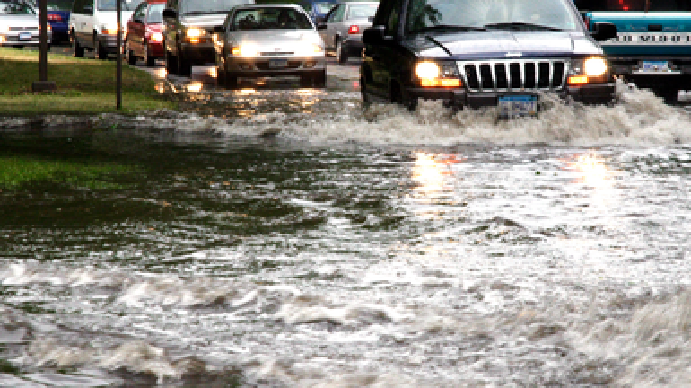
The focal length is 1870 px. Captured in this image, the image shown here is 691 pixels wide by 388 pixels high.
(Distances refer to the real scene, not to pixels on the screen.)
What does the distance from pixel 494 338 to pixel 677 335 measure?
2.30 feet

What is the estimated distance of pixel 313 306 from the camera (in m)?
7.92

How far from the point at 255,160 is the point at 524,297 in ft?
26.3

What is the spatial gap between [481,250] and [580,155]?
6.43m

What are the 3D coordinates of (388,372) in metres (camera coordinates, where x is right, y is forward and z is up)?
(0.15, 6.43, -0.61)

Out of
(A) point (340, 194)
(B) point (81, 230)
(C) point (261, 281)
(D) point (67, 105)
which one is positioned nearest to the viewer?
(C) point (261, 281)

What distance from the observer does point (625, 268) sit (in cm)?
905

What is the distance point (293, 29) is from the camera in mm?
31156

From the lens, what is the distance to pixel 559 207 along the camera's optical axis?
1201 cm

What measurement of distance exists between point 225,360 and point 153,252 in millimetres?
3029

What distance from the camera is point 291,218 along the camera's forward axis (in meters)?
11.5

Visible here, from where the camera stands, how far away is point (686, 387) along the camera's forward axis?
5864mm

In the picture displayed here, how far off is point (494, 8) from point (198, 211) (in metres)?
7.57

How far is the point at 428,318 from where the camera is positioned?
7604 mm

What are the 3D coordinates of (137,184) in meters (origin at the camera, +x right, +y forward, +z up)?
(-1.51, 13.67, 0.07)

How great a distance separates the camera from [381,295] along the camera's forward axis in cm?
825

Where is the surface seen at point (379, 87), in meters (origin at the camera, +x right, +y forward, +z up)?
(0.35, 19.18, 1.09)

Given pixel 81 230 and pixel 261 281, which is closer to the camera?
pixel 261 281

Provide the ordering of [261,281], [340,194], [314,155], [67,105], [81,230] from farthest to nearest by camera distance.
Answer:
[67,105]
[314,155]
[340,194]
[81,230]
[261,281]

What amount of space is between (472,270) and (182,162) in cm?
695

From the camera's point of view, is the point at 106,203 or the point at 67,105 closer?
the point at 106,203

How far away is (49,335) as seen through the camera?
7.27 m

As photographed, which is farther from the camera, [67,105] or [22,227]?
[67,105]
